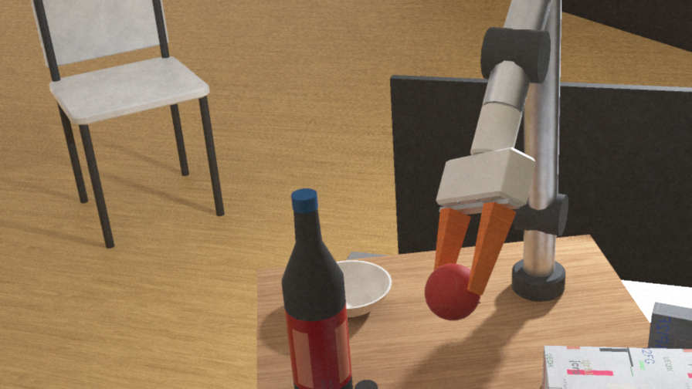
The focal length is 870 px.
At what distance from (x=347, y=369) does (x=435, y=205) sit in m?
0.703

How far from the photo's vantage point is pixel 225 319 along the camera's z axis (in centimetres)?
241.5

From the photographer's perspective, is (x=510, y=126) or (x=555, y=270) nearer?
(x=510, y=126)

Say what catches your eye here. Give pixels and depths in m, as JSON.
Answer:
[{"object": "bottle", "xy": [315, 304], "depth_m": 1.027}]

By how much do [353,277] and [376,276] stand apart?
0.040 m

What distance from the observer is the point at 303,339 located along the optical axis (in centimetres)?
105.3

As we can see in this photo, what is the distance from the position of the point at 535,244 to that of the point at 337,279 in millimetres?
374

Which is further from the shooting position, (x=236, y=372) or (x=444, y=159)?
(x=236, y=372)

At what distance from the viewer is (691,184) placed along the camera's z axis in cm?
156.2

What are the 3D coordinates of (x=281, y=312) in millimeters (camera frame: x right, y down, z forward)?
(-98, 180, 1320)

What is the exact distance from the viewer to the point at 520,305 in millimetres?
1296

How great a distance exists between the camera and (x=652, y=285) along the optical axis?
131.8 centimetres

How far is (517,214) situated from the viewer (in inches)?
49.50

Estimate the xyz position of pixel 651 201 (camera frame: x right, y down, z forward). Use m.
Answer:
(0.561, 0.012, 1.600)

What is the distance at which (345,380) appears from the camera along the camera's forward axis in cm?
109.8

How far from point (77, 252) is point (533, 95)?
202.0 cm

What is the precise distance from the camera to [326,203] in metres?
2.989
